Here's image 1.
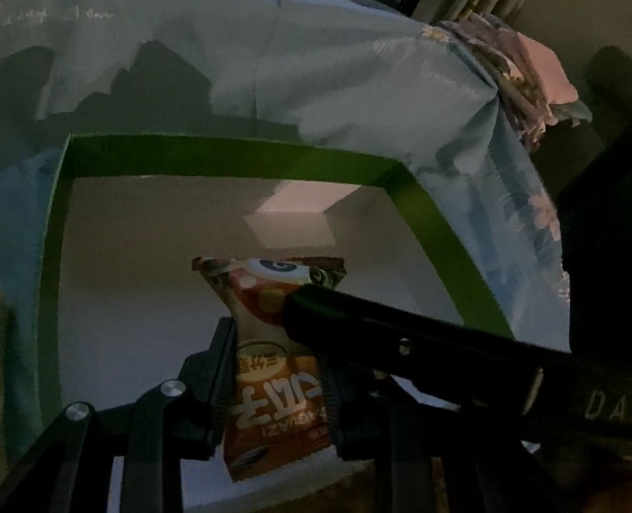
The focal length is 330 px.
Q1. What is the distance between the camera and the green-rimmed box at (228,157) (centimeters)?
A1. 20.9 cm.

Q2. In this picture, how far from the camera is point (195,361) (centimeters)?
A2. 9.1 cm.

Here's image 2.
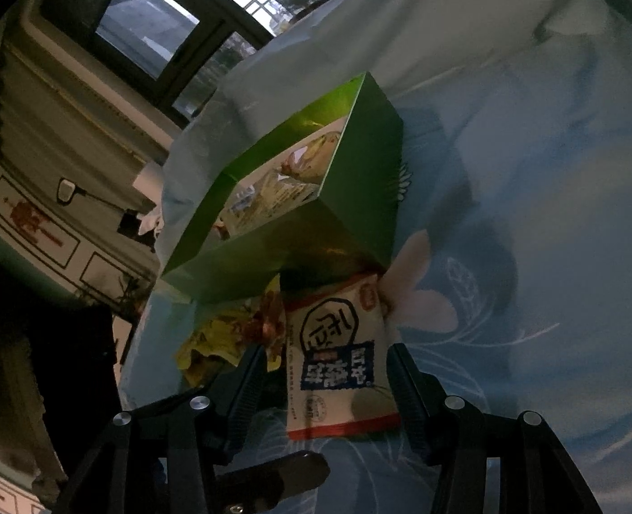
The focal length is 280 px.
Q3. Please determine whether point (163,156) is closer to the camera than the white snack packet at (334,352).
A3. No.

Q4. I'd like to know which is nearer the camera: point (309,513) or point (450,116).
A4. Point (309,513).

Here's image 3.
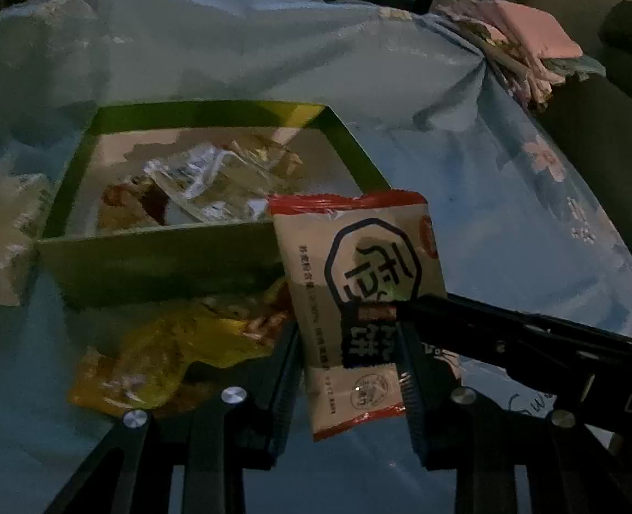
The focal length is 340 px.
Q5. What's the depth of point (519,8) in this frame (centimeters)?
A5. 51.1 cm.

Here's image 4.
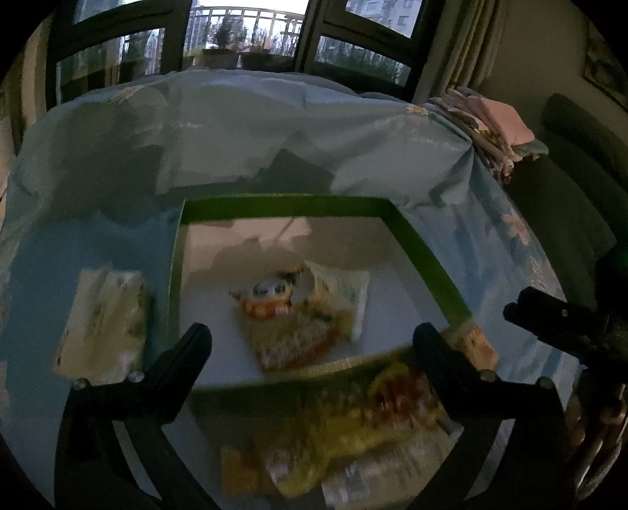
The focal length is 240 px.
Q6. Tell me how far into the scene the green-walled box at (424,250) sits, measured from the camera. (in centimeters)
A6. 26.4 cm.

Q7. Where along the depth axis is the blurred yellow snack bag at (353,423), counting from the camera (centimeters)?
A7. 15.8 cm.

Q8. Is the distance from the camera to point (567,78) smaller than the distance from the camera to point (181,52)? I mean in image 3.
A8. No.

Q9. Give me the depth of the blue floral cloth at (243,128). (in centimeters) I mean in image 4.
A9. 35.3 cm.

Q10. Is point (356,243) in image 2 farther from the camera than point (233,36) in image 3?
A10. No.

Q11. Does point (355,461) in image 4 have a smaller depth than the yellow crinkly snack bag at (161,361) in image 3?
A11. Yes.

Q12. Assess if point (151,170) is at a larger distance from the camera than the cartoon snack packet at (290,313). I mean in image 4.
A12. Yes.

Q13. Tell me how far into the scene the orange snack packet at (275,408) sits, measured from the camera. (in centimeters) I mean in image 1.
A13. 9.7 cm.

